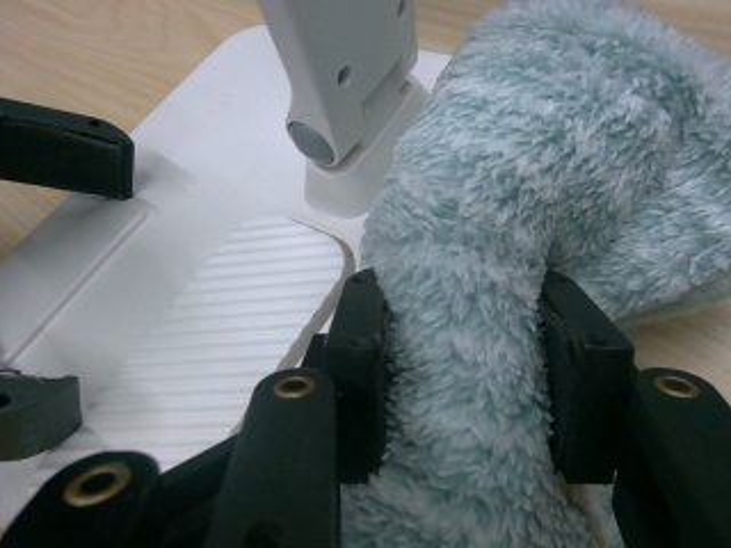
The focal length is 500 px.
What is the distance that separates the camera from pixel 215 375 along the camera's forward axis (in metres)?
0.125

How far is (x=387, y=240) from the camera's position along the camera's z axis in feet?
0.270

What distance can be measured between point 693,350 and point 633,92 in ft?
0.220

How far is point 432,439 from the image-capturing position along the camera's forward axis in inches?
2.60

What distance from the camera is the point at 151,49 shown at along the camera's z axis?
9.32 inches

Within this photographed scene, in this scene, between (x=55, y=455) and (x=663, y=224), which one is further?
(x=55, y=455)

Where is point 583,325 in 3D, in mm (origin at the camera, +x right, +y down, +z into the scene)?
(30, 7, 66)

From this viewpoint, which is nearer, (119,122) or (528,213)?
(528,213)

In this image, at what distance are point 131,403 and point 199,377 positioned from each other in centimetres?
1.8

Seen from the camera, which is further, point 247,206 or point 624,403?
point 247,206

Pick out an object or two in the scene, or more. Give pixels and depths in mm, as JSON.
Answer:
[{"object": "fluffy pale blue-green cloth", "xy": [592, 160], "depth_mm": 75}]

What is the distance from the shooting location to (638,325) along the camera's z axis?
109 millimetres

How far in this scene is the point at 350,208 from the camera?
0.136 m

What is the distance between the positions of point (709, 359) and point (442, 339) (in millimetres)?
78

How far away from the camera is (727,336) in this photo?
108 millimetres

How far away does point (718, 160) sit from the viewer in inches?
2.97

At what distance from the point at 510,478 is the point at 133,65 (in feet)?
0.795

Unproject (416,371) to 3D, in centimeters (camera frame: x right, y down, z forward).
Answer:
(0.7, 1.4, 7.0)
